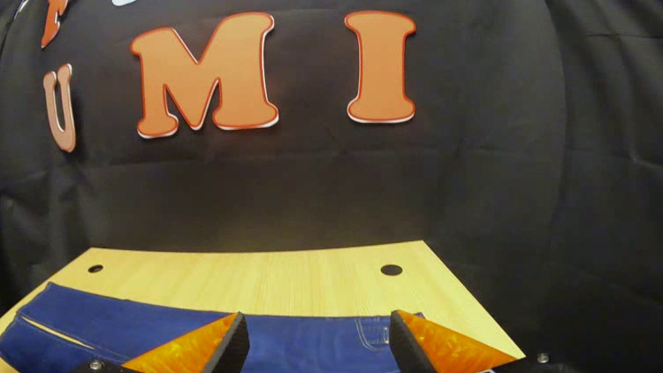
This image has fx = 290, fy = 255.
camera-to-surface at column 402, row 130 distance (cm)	57.5
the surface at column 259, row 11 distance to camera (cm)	46.4
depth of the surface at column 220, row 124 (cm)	52.1
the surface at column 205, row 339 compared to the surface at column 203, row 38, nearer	surface at column 205, row 339
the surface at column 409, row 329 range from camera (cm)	11.9
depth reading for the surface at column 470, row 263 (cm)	67.1
